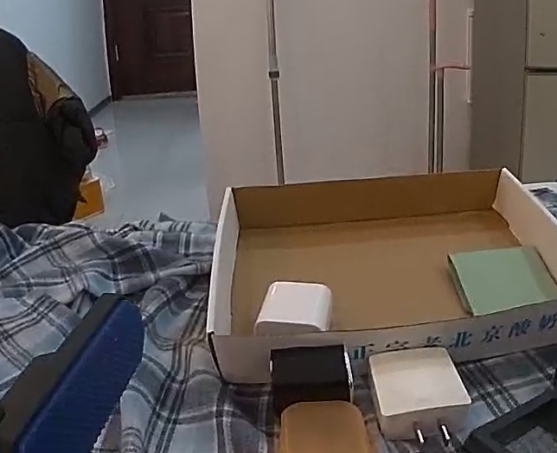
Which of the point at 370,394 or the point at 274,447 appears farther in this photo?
the point at 370,394

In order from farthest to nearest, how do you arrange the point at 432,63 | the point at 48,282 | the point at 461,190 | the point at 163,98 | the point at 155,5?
the point at 163,98, the point at 155,5, the point at 432,63, the point at 461,190, the point at 48,282

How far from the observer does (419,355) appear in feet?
0.911

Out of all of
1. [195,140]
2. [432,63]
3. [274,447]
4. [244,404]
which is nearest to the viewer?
[274,447]

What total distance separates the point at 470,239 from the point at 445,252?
0.090 feet

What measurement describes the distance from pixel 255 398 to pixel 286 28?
60.23 inches

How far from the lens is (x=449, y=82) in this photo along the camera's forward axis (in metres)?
1.675

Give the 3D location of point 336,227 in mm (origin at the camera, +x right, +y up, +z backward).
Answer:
(48, -1, -442)

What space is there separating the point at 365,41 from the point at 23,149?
43.52 inches

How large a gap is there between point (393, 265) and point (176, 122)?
3345 mm

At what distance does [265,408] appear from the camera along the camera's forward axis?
0.278 metres

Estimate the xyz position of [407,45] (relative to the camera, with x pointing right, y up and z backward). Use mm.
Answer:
(419, 592, -1633)

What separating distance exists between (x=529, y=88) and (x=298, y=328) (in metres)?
1.202

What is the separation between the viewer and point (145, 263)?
0.411 meters

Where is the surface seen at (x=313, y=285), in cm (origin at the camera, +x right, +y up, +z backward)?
(2.2, -3.8, -33.5)

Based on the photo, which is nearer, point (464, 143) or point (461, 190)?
point (461, 190)

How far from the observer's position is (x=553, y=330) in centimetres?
28.7

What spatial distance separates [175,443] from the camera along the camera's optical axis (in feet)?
0.850

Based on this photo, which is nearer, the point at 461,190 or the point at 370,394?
the point at 370,394

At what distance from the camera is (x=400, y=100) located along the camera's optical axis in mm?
1710

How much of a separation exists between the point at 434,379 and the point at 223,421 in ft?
0.363

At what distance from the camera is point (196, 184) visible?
255.8cm

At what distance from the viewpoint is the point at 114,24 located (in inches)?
161.00
